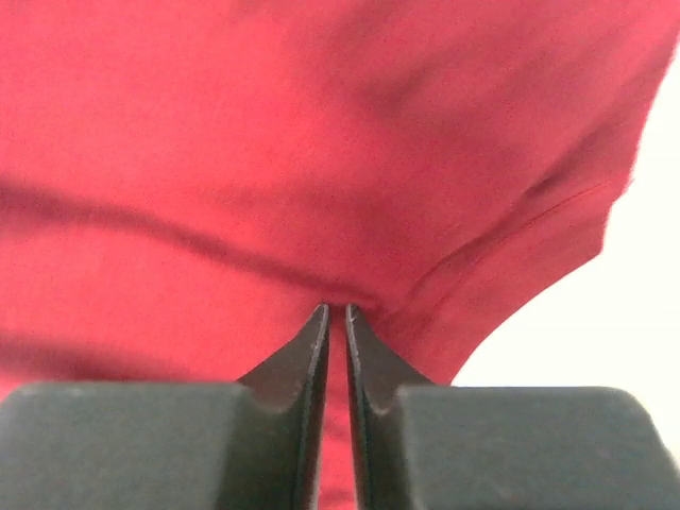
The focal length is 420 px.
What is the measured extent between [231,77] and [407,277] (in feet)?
0.280

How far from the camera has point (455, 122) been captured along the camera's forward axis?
13.0cm

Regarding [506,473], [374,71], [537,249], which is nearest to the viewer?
[506,473]

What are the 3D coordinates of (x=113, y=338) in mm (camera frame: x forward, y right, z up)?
(163, -89, -31)

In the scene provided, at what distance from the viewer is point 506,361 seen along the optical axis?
0.158m

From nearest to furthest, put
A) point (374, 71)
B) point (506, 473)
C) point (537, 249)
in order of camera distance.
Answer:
1. point (506, 473)
2. point (374, 71)
3. point (537, 249)

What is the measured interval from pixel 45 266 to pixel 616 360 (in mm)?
215

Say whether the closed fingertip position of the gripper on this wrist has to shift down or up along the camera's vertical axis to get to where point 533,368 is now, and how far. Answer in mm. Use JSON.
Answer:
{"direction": "down", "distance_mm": 22}

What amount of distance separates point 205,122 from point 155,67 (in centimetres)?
2.2

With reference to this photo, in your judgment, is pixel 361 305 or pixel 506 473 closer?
pixel 506 473

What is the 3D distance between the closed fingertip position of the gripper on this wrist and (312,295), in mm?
11

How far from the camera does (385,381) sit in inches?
3.18

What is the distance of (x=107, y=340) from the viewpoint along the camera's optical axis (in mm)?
163

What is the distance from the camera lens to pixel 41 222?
0.484 ft

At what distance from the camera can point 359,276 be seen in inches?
5.66

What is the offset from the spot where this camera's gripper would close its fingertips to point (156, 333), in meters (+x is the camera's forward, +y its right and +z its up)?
(0.011, -0.069, -0.009)

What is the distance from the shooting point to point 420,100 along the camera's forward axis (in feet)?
0.420

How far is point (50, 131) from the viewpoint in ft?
0.447

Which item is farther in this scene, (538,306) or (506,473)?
(538,306)

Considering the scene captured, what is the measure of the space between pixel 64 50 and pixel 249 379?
12.0 cm

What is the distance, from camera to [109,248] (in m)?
0.152

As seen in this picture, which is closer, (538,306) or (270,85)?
(270,85)

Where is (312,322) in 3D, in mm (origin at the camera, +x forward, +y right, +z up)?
(123, -8, -18)

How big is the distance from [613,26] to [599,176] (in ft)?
0.143

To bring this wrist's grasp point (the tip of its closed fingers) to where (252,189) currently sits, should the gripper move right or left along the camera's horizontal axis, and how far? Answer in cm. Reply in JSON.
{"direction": "left", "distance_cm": 2.7}

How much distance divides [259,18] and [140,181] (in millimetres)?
65

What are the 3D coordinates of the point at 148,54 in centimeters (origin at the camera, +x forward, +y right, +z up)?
(12.7, -5.9, 6.3)
